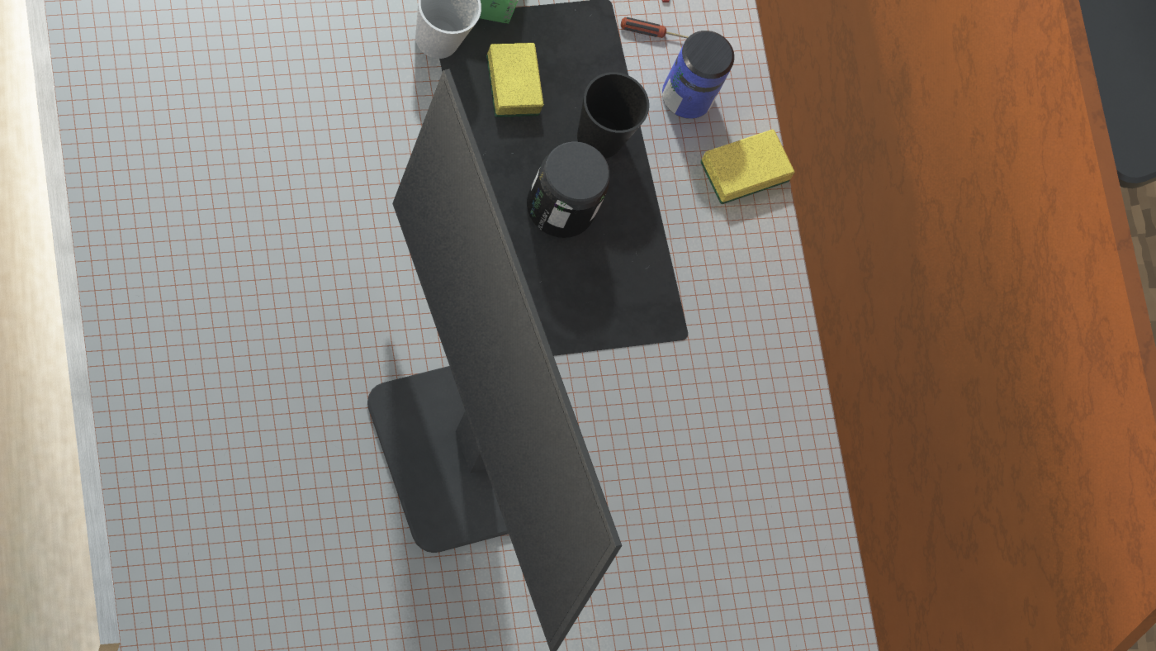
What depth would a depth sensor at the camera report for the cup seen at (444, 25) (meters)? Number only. 5.02
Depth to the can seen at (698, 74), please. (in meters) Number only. 4.94
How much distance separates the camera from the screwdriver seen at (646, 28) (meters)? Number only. 5.07
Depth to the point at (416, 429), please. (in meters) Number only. 4.80
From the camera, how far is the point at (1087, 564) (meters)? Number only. 4.69
